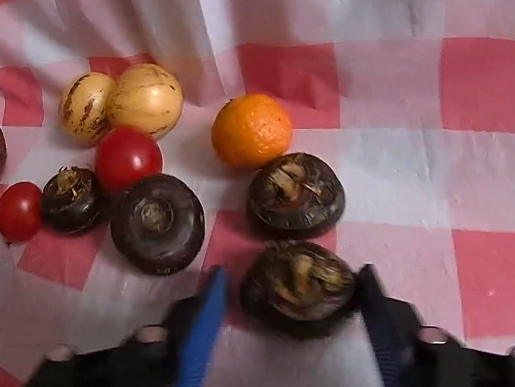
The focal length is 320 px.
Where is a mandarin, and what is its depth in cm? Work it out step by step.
Location: (250, 130)
Edges: (214, 150), (286, 110)
Size in the image = sqrt((286 - 214)^2 + (150 - 110)^2) = 82 px
Real size ≈ 3.8 cm
Distance from the camera = focal length * real size / size in the image = 320 * 3.8 / 82 = 14.8 cm
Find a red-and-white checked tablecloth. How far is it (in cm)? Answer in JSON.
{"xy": [488, 94], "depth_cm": 14.5}
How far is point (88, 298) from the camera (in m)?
0.12
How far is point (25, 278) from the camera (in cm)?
12.3
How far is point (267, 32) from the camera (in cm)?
14.7
